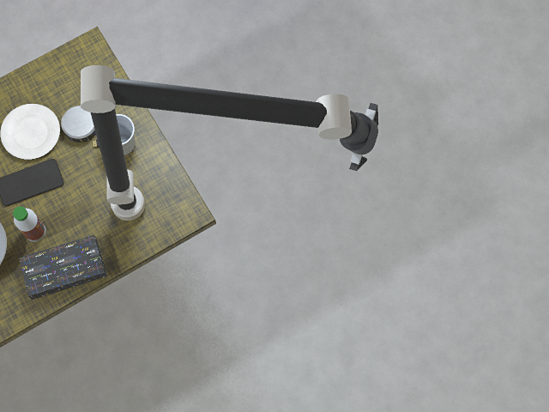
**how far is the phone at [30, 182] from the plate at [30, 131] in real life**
Measured in 3D, the distance from the plate at [30, 131] to the phone at [30, 182] is 0.4 ft.

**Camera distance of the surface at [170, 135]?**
The estimated depth of the surface at [170, 135] from the camera is 11.0 ft.

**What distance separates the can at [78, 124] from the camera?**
In this image, the depth of the can at [78, 124] is roughly 7.9 ft.

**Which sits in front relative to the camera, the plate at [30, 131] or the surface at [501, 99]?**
When the plate at [30, 131] and the surface at [501, 99] are compared by distance to the camera, the closer is the plate at [30, 131].

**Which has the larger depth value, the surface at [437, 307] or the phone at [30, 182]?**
Between the surface at [437, 307] and the phone at [30, 182], the one lying at greater depth is the surface at [437, 307].

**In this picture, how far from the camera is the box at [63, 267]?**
The camera sees the box at [63, 267] at a depth of 7.6 ft.

